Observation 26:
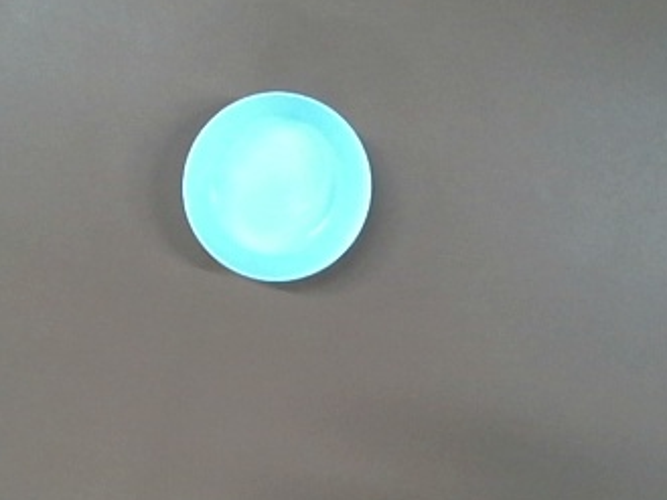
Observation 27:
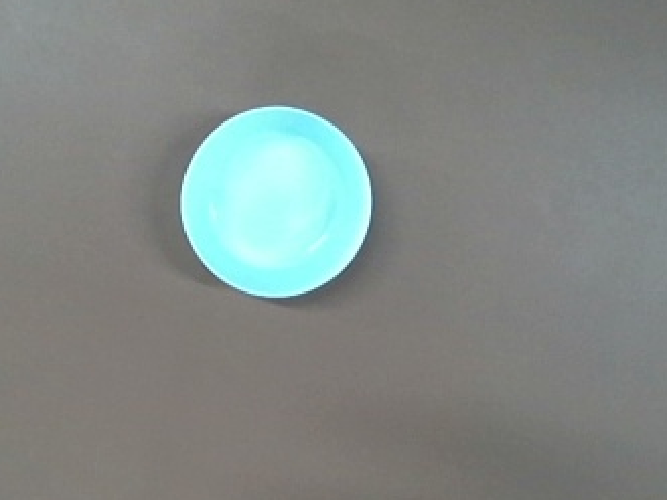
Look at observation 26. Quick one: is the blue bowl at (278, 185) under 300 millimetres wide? yep
